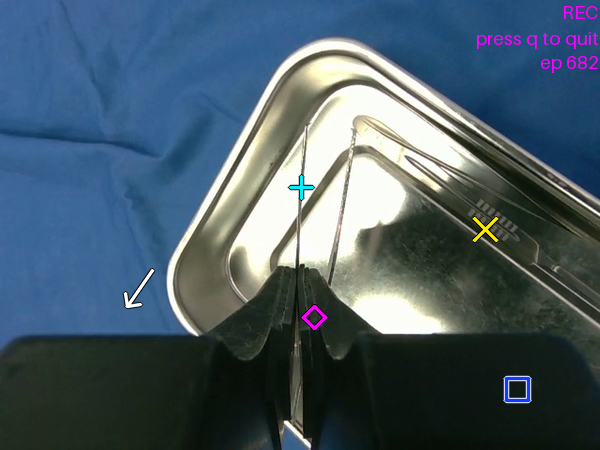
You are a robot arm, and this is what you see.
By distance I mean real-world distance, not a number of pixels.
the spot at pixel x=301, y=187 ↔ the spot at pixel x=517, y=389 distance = 172 mm
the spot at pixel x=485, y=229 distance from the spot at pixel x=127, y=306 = 237 mm
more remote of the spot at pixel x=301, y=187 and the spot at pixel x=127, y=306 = The spot at pixel x=127, y=306
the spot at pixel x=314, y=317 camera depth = 91 mm
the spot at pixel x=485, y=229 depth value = 168 mm
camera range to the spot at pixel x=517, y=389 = 31 mm
